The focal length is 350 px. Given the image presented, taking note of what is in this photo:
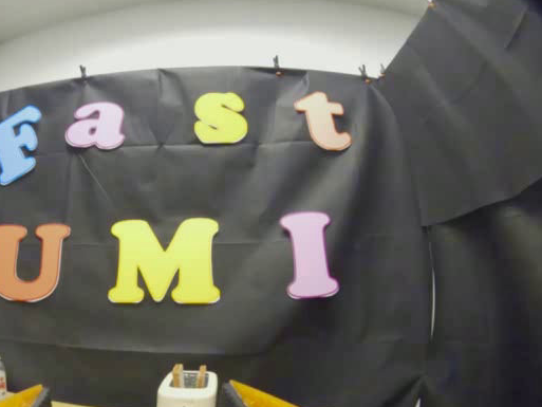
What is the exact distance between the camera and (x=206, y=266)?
41.86 inches

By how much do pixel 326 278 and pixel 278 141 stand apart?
0.600m

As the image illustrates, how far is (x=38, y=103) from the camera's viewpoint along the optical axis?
111.6 centimetres

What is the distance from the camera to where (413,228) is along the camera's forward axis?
120.8 centimetres

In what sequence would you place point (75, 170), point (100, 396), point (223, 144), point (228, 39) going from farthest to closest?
point (228, 39) > point (223, 144) > point (75, 170) > point (100, 396)

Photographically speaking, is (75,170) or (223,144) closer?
(75,170)

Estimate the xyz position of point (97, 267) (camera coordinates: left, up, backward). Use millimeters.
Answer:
(550, -232, -965)

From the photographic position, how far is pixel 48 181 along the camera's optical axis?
3.349 feet

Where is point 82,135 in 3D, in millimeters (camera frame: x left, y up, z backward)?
(677, 316, -1121)

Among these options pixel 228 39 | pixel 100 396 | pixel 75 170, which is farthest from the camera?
pixel 228 39

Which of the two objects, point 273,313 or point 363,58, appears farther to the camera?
point 363,58

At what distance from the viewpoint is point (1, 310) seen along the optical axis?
2.597ft

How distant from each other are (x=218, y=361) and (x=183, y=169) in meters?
0.743

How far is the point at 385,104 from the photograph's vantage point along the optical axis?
144.1 centimetres

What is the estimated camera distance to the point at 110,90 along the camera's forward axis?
1.239 meters

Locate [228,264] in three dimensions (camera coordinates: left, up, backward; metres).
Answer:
(0.133, -0.222, -1.071)

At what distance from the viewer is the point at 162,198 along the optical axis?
3.678ft

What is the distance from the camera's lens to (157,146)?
1.196m

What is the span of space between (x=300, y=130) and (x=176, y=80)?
556 millimetres

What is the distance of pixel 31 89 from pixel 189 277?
1.128 metres

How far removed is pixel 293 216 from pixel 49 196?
2.824 feet

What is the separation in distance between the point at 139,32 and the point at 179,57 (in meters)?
0.431
